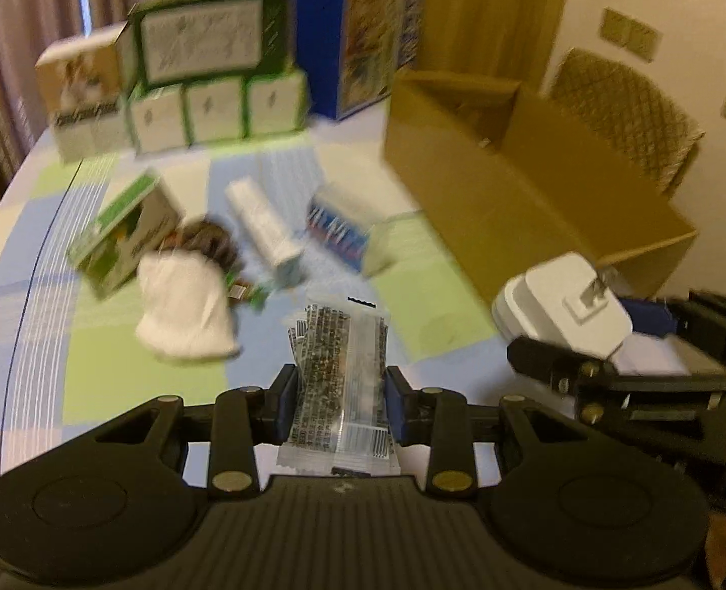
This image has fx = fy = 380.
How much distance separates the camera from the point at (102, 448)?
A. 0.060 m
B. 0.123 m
A
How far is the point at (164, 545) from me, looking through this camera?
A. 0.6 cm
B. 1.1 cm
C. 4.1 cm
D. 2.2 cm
C
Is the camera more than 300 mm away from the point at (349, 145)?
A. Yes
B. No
A
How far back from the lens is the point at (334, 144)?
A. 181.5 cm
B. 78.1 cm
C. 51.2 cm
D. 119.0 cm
C
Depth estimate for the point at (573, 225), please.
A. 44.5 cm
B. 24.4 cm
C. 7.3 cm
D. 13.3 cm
A
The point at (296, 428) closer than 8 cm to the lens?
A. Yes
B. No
B
